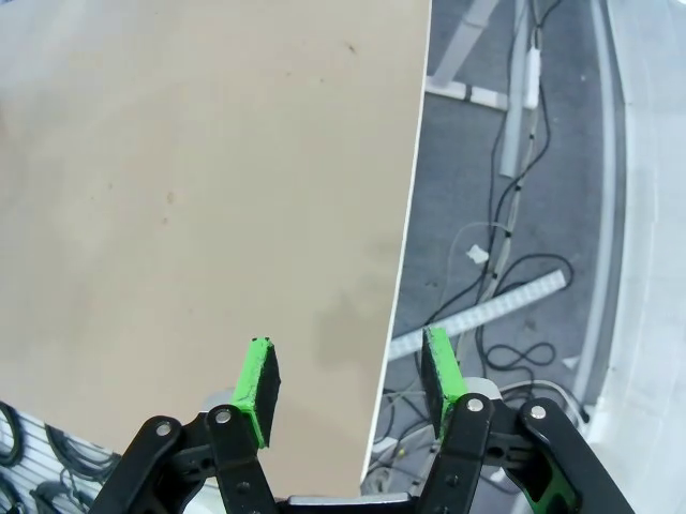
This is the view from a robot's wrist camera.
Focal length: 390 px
As for pixel (521, 395) and pixel (83, 60), the farther away is pixel (521, 395).
From where the picture was taken, pixel (315, 194) is about 35 cm away.
The estimated depth of pixel (39, 243) from the camera is 35 cm.
The actual distance between pixel (611, 133) and pixel (39, 243) is close to 171 cm.
Looking through the camera, pixel (611, 133) is about 120 cm away.
From the lens, pixel (520, 94) is about 122 cm away.
